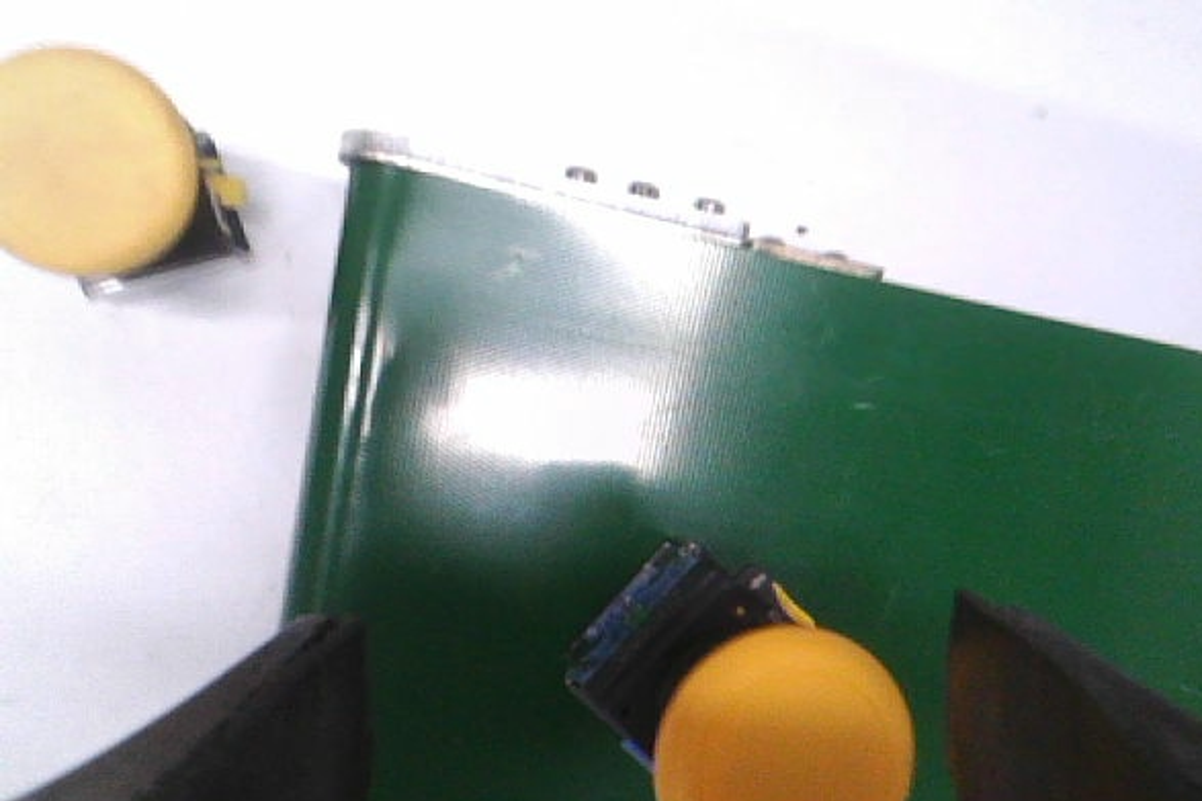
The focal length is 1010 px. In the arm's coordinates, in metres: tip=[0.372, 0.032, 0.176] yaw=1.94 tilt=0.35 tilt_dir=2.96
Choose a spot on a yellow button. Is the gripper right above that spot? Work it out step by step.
Yellow button: at (762, 742)
Going straight down, the gripper lands at: (556, 579)
Gap right in the picture ≈ 0.018 m
Gap up in the picture ≈ -0.006 m
Picture right, in the arm's axes = (cos(yaw), sin(yaw)) = (cos(1.94), sin(1.94)) = (-0.361, 0.933)
Picture up, in the arm's axes = (-sin(yaw), cos(yaw)) = (-0.933, -0.361)
Move = gap right × picture right + gap up × picture up = 0.018 × (-0.361, 0.933) + (-0.006) × (-0.933, -0.361) = (-0.001, 0.019) m
New position = tip + move = (0.372, 0.032) + (-0.001, 0.019) = (0.371, 0.051) m
Length of the move = √((-0.001)² + 0.019²) = 0.019 m
Lined up (within 0.02 m)? 0.019 < 0.02, so yes
